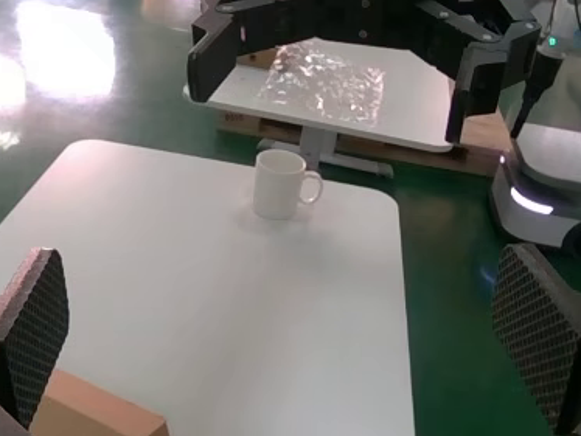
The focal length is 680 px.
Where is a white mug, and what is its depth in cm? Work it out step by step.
Pixel: (281, 174)
Edges: (286, 218), (290, 153)
Apparent span = sqrt((290 - 286)^2 + (218 - 153)^2) = 65 px
Physical span: about 10.0 cm
Depth = focal length * physical span / apparent span = 680 * 10.0 / 65 = 104.6 cm
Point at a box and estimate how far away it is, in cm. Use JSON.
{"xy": [103, 435], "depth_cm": 61.0}
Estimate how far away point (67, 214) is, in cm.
101.1
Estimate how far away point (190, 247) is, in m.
0.965
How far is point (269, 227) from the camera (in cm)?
102.6
